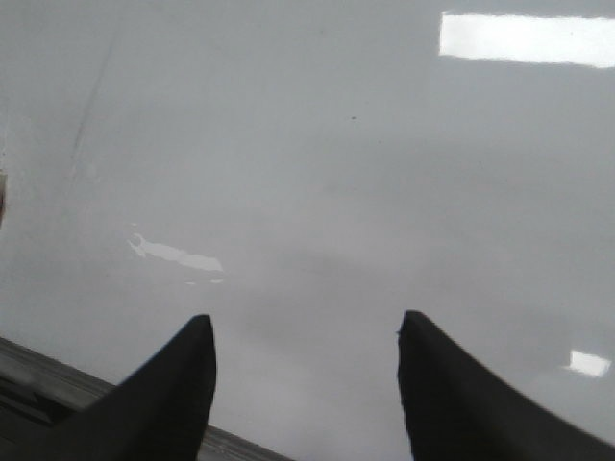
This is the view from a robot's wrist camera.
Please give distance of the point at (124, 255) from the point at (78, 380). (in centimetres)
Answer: 7.5 centimeters
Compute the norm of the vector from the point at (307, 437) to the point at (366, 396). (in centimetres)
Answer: 3.6 centimeters
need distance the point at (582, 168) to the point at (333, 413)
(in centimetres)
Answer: 15.5 centimeters
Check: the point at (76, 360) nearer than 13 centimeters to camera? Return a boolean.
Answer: False
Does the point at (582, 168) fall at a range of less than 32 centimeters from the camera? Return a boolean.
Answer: True
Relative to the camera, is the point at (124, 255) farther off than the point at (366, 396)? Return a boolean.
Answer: True
